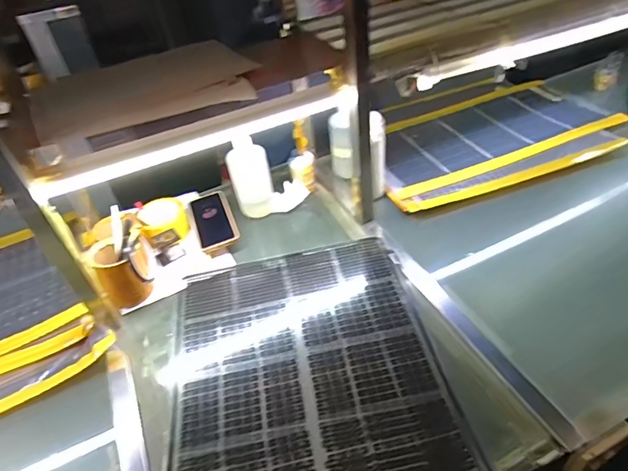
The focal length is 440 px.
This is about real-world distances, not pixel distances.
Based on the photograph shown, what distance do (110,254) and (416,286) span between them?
1.797 feet

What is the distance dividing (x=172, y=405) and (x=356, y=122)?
533mm

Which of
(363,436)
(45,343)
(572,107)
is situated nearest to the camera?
(363,436)

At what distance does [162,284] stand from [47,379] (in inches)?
9.03

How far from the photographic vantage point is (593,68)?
123.2cm

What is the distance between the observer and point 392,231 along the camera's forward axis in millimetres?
949

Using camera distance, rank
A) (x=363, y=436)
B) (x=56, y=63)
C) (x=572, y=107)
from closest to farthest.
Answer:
1. (x=363, y=436)
2. (x=572, y=107)
3. (x=56, y=63)

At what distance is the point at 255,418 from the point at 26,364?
39.4 centimetres

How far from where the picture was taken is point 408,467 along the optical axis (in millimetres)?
534

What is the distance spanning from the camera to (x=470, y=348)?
651mm

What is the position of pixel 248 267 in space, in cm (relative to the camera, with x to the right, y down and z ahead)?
(-12.5, 6.1, 83.2)

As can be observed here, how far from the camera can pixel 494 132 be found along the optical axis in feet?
3.84

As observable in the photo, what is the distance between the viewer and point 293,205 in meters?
0.95

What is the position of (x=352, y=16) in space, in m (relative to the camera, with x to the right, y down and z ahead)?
(0.058, -0.326, 0.650)

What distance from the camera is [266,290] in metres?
0.78

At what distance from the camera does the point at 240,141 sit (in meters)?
0.85

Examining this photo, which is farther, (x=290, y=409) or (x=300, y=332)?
(x=300, y=332)

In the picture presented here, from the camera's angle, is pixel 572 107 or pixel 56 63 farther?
pixel 56 63

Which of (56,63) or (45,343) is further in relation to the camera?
(56,63)

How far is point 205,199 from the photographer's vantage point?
95.2cm

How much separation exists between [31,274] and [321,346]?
610 mm

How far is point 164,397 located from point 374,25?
829mm

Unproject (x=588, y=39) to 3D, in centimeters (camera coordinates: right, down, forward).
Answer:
(89.7, -63.8, 142.4)
